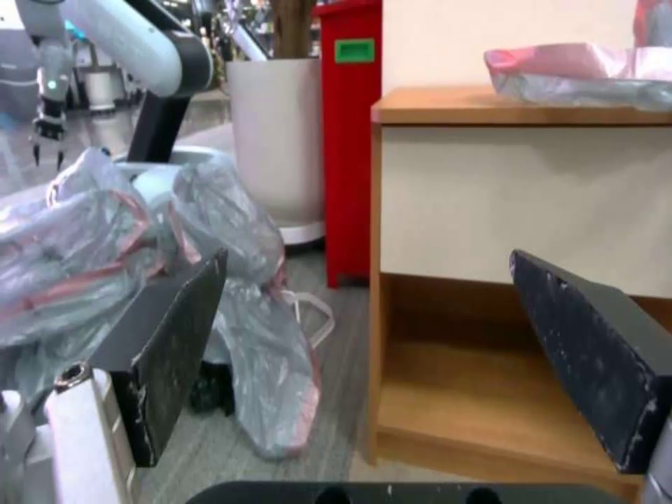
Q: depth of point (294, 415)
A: Close to 23.2 in.
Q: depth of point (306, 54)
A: Close to 41.6 in.
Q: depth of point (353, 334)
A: Close to 32.7 in.
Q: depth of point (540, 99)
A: Close to 13.4 in.
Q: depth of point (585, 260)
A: Close to 15.2 in.
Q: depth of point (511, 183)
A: Close to 15.1 in.
